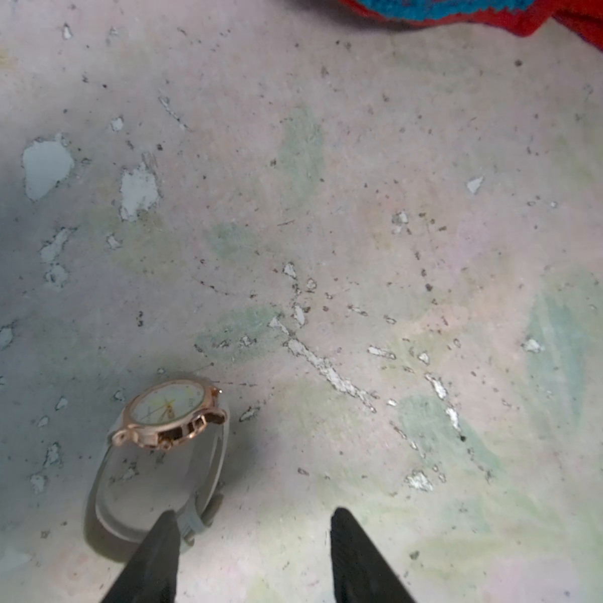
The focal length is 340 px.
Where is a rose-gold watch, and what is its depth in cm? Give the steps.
Position in the image: (163, 457)
Edges: (104, 451), (220, 471)
Apparent span = sqrt((220 - 104)^2 + (471 - 451)^2) = 118 px
Actual span ≈ 4.4 cm
Distance = focal length * actual span / apparent span = 340 * 4.4 / 118 = 12.7 cm
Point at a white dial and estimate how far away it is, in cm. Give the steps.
Position in the image: (173, 400)
Edges: (131, 417), (204, 389)
Apparent span = sqrt((204 - 131)^2 + (417 - 389)^2) = 78 px
Actual span ≈ 2.6 cm
Distance = focal length * actual span / apparent span = 340 * 2.6 / 78 = 11.3 cm
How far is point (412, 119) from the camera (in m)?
0.124
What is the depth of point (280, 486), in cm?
12.9
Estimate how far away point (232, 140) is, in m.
0.123
